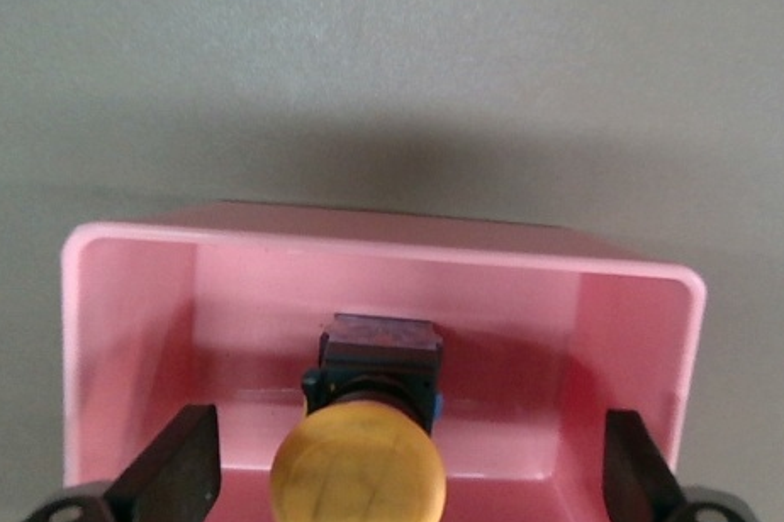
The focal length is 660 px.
**How much further along its pointing direction must the tool tip go to reach the level of the pink box at (136, 288)?**
About 0.7 cm.

**My fingers need to get to the yellow button at (358, 487). Left or right, up or down, forward or back, by how much each?**
Left 1.1 cm, then down 0.2 cm, then back 2.4 cm.

**How far do I shift left or right to line up with the pink box at (136, 288)?**
Left 7.2 cm.

**Teleop question: on the wrist feed, do I drive up or down to aim at the pink box at (136, 288)?**
Up.

